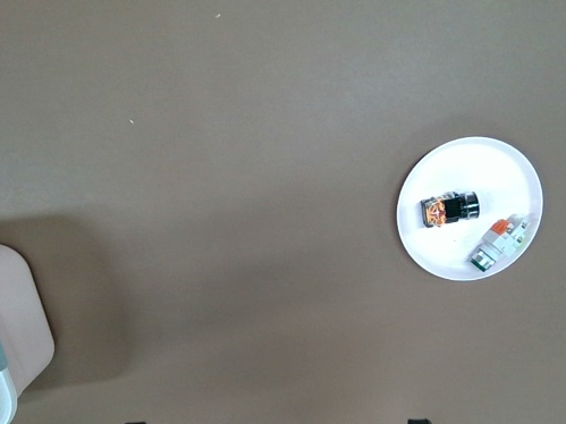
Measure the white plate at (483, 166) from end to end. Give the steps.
Real size ≈ 18.3 cm
Endpoints: (397, 209), (541, 209)
Size in pixels = 541 - 397 = 144 px
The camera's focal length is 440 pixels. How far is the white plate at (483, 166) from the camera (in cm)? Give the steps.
Depth = focal length * real size / size in pixels = 440 * 18.3 / 144 = 55.9 cm
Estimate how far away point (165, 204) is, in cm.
58.5
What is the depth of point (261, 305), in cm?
62.1
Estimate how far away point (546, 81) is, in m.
0.527
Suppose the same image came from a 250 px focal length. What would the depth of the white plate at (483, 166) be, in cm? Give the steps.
Depth = focal length * real size / size in pixels = 250 * 18.3 / 144 = 31.8 cm
